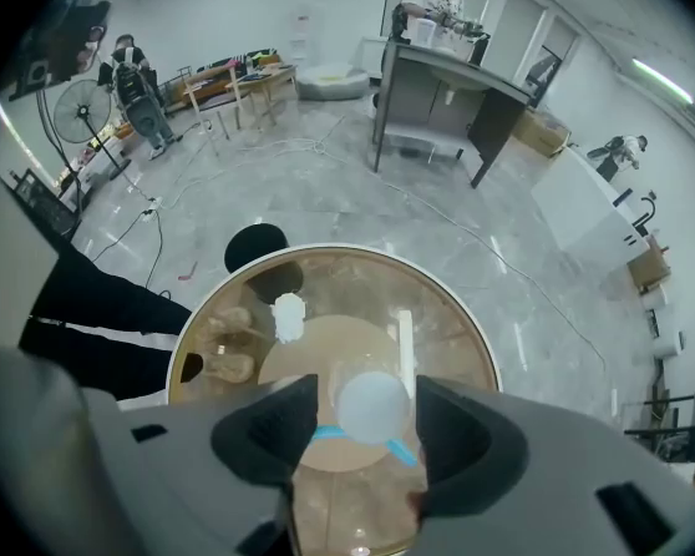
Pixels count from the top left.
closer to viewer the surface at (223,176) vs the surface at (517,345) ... the surface at (517,345)
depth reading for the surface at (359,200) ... 100.9 centimetres
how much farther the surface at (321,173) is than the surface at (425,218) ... 14.5 centimetres
